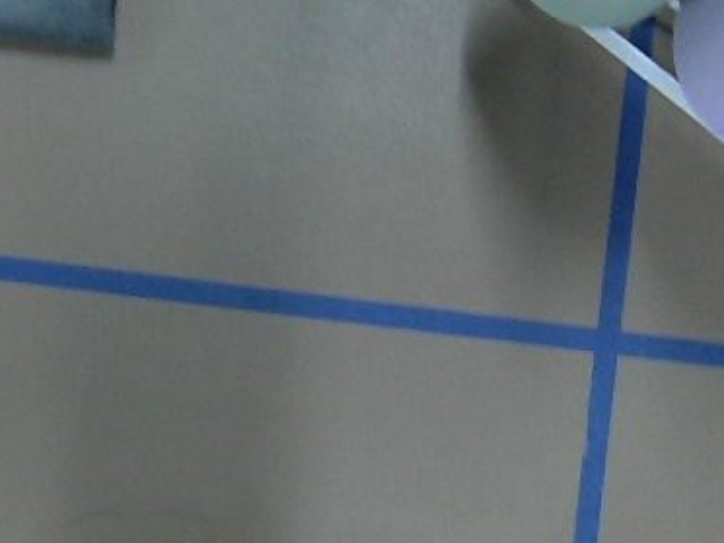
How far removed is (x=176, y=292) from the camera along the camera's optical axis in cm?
37.0

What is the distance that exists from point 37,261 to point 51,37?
3.55 inches

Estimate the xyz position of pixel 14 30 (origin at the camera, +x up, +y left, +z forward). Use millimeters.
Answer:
(96, 139, 374)

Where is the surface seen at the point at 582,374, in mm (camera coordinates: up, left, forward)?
(-43, -91, 367)

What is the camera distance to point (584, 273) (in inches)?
14.60

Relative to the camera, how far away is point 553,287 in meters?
0.370

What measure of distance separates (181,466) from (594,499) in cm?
16.9

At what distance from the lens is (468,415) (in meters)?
0.365

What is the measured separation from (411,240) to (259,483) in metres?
0.117

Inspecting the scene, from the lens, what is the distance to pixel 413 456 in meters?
0.363

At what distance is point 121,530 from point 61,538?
0.024m

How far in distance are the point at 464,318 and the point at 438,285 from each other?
1.7 cm

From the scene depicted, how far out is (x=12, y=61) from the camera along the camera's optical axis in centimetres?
38.0

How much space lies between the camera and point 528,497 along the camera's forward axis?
362 mm

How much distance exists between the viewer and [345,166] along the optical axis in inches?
14.78

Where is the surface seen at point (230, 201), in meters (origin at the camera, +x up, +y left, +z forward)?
(0.028, 0.054, 0.374)

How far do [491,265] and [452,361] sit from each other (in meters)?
0.043

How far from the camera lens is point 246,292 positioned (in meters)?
0.370
